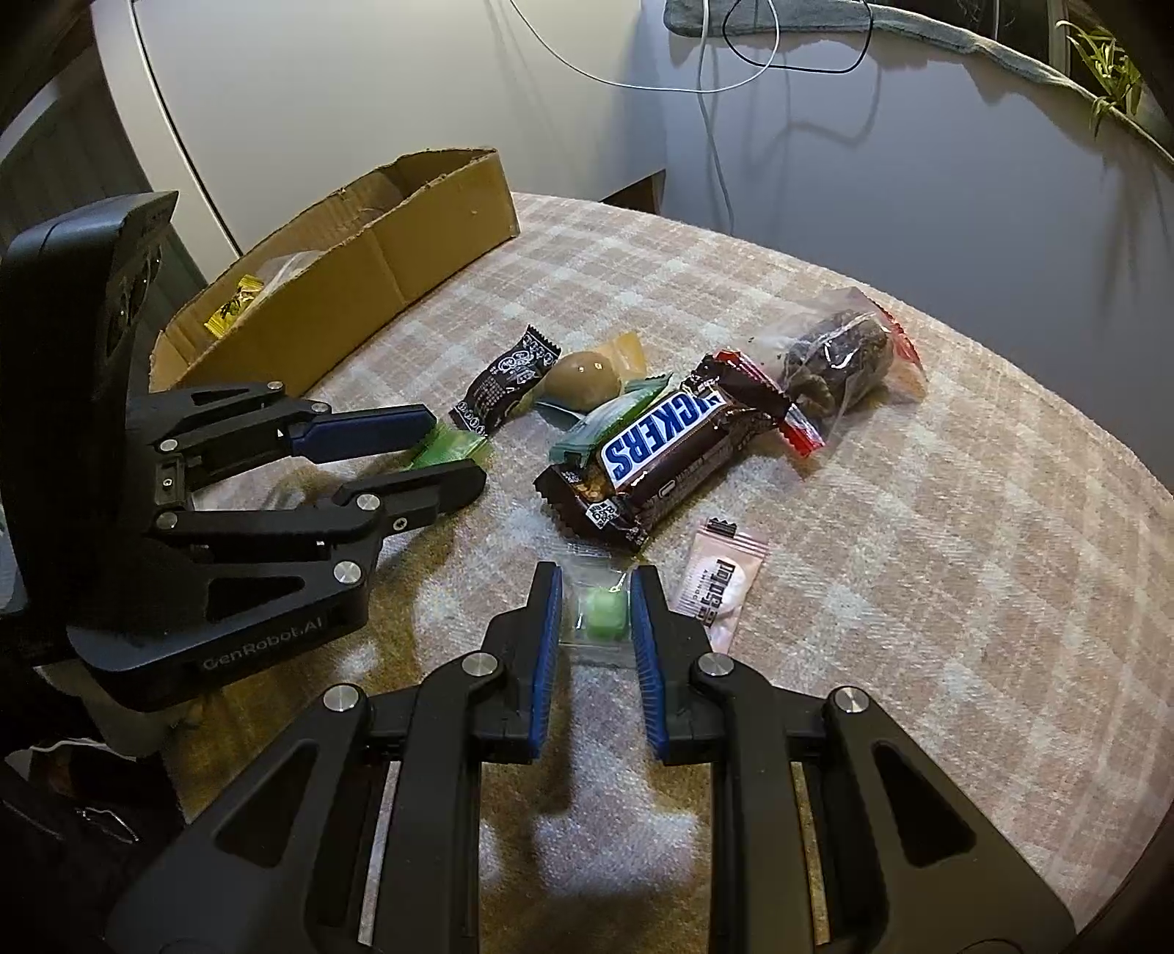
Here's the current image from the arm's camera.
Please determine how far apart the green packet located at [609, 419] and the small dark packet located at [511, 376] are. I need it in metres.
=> Roughly 0.050 metres in a straight line.
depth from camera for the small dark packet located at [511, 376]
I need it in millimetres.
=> It's about 174 millimetres away.
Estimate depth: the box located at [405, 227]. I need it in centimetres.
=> The camera is 21.3 centimetres from the box located at [405, 227].
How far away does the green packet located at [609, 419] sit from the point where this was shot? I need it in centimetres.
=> 14.7 centimetres.
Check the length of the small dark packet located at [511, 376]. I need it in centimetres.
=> Probably 5.0 centimetres.
